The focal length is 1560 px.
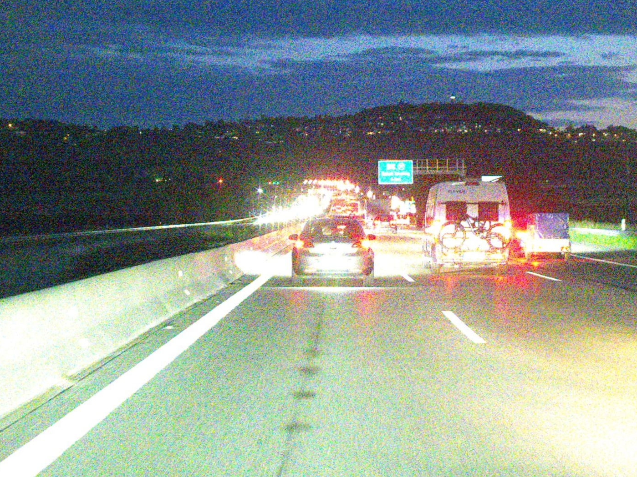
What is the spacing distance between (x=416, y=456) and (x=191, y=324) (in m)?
11.7

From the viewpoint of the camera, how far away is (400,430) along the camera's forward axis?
11034 mm

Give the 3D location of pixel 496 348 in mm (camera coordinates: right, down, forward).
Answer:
(2039, 1262, 17879)

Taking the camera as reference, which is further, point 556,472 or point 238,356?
point 238,356

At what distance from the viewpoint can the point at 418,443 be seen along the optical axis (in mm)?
10463

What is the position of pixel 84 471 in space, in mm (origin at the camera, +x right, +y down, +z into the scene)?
(-1386, 1375, 9277)

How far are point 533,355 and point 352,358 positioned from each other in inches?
80.0

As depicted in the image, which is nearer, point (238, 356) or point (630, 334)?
point (238, 356)

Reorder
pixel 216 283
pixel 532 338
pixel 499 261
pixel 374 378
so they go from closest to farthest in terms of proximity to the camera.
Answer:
1. pixel 374 378
2. pixel 532 338
3. pixel 216 283
4. pixel 499 261

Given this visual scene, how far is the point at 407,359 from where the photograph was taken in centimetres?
1661

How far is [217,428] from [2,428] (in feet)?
4.96

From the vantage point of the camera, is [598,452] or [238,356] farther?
[238,356]

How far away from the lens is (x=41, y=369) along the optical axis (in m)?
13.0

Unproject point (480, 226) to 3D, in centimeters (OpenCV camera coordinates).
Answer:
(406, -29, 3907)

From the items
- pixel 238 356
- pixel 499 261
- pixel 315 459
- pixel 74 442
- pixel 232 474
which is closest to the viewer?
pixel 232 474

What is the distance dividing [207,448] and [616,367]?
21.9 ft

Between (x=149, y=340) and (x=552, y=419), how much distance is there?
794 cm

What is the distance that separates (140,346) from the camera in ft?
58.3

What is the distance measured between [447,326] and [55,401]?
9653 millimetres

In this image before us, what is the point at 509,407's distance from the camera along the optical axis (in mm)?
12423

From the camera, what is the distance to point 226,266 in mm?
32542

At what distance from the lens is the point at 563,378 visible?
14683 mm

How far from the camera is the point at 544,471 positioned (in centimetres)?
935
